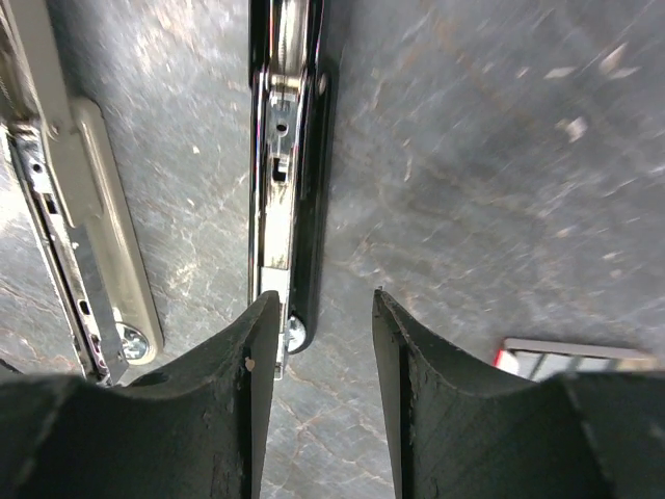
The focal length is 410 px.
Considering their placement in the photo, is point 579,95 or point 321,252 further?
point 321,252

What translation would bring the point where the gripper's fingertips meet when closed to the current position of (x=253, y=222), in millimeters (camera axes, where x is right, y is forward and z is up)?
(-30, 18, 29)

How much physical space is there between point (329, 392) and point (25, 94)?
0.692 ft

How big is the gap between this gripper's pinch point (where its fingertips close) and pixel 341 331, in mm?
79

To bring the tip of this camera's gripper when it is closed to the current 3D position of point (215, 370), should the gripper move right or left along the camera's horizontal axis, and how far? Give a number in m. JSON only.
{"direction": "left", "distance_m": 0.020}

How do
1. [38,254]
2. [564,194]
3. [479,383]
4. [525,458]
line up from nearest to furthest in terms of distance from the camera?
1. [525,458]
2. [479,383]
3. [564,194]
4. [38,254]

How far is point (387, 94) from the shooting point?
15.7 cm

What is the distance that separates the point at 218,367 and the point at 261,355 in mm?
30

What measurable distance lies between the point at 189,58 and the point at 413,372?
0.145 meters

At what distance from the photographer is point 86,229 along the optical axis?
183 mm

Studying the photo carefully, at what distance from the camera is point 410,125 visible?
0.162 metres

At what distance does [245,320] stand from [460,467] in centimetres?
6.9

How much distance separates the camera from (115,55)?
0.528ft

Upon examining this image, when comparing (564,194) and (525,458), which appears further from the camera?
(564,194)

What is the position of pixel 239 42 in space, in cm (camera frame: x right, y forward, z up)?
(-3.5, 15.3, 7.9)

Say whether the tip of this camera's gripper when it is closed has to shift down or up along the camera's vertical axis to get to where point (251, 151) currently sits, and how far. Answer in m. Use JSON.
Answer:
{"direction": "up", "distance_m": 0.054}

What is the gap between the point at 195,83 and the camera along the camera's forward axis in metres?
0.163

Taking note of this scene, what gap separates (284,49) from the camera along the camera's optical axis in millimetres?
132

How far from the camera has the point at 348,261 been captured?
0.199m

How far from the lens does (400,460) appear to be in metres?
0.096

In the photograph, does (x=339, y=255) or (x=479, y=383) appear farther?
(x=339, y=255)

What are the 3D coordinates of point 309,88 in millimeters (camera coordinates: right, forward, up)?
(-7, 134, 53)

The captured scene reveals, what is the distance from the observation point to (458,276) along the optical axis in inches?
7.73

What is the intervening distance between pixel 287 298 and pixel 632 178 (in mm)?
154

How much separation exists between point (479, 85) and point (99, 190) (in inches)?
6.62

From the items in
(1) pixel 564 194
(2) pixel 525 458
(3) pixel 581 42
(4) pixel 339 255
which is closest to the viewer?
(2) pixel 525 458

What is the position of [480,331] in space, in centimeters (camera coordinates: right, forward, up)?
(7.9, 21.2, -4.2)
